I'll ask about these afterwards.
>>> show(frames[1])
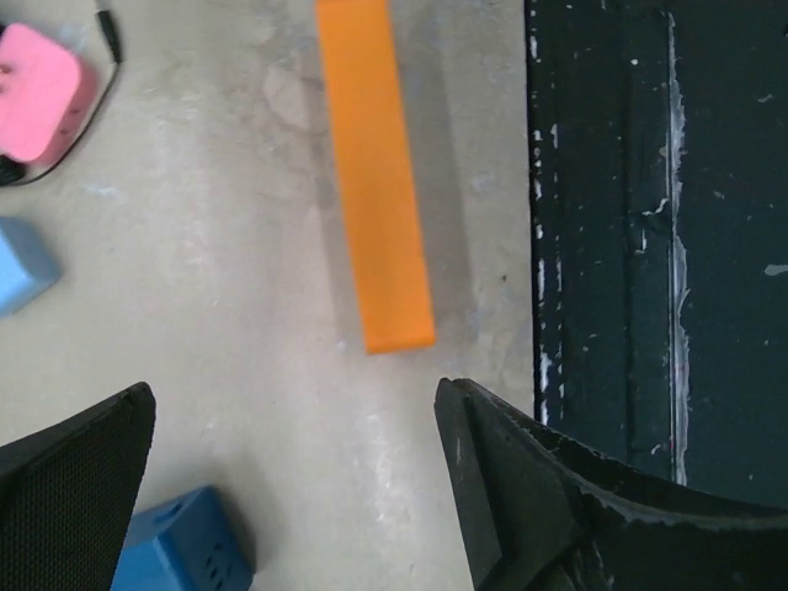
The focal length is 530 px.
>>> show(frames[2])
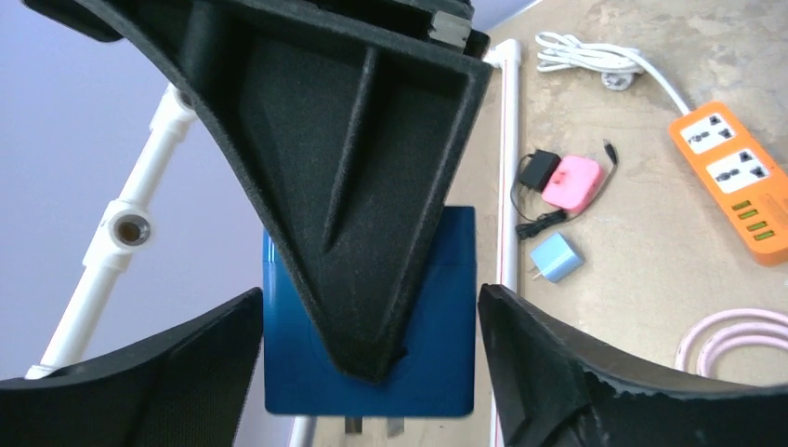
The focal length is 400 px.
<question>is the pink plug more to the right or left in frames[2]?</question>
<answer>Right</answer>
